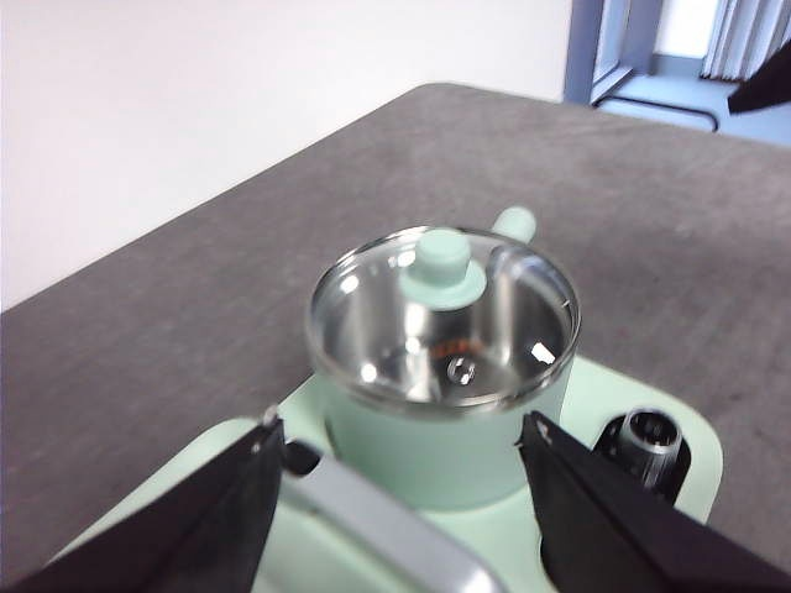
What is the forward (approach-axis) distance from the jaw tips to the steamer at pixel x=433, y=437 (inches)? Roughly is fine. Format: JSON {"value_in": 5}
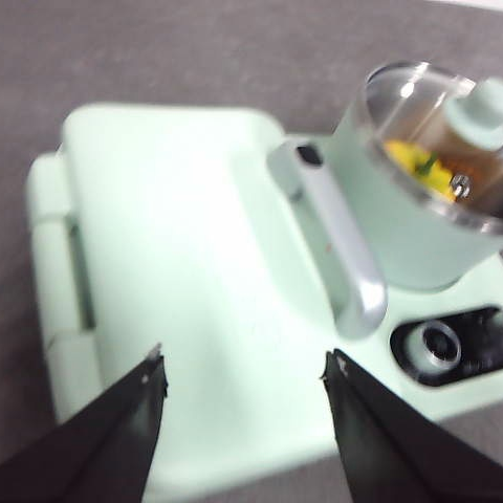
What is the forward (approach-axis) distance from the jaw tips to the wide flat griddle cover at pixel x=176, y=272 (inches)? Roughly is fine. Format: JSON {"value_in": 6}
